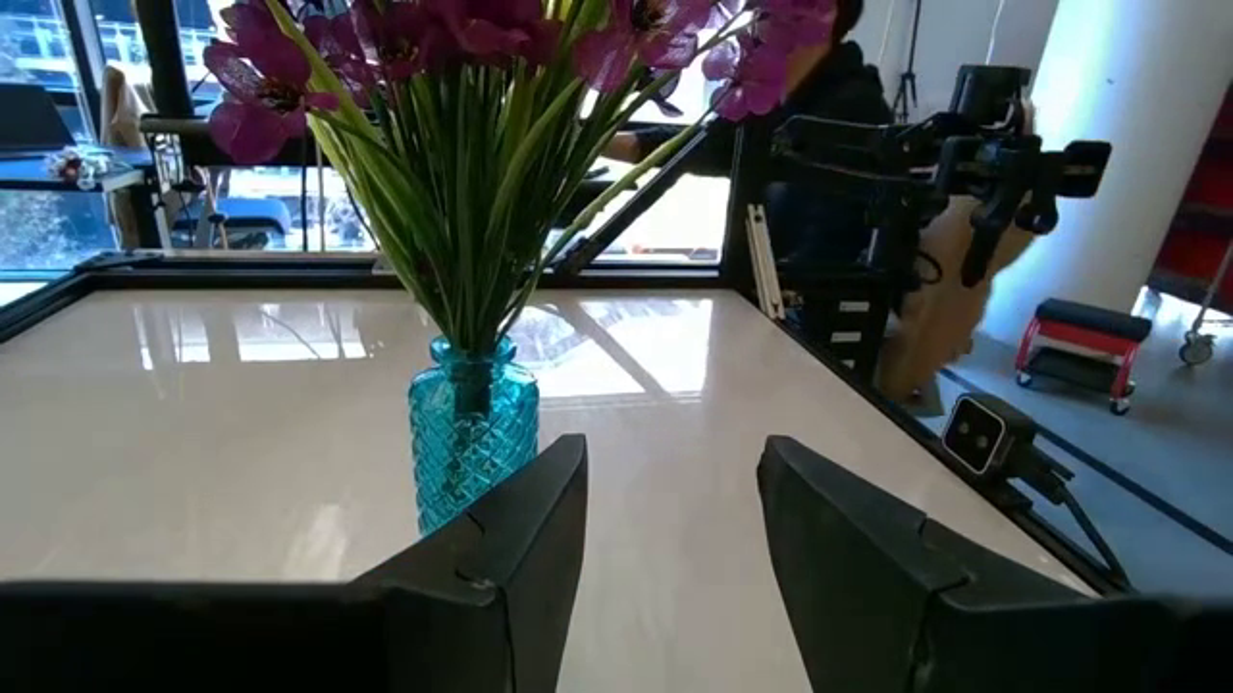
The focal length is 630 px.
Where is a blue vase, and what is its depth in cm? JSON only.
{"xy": [472, 397], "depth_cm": 25.4}
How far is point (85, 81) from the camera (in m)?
2.502
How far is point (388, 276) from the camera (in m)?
0.735
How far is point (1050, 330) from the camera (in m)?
2.801
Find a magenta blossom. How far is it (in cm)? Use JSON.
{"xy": [259, 122], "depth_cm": 17.1}
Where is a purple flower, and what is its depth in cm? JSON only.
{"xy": [652, 27], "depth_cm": 17.9}
